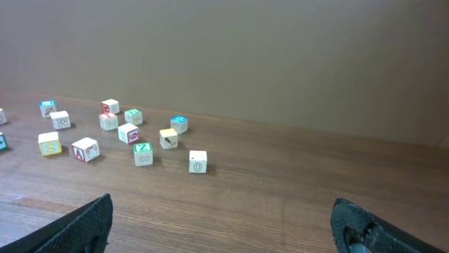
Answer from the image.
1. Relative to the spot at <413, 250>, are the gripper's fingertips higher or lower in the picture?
Higher.
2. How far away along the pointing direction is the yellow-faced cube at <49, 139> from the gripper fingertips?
28.4 centimetres.
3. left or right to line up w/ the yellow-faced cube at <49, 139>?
Left.
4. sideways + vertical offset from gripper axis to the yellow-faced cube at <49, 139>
Left 31.3 centimetres, then down 11.9 centimetres.
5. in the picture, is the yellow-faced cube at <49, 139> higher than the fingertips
Yes.
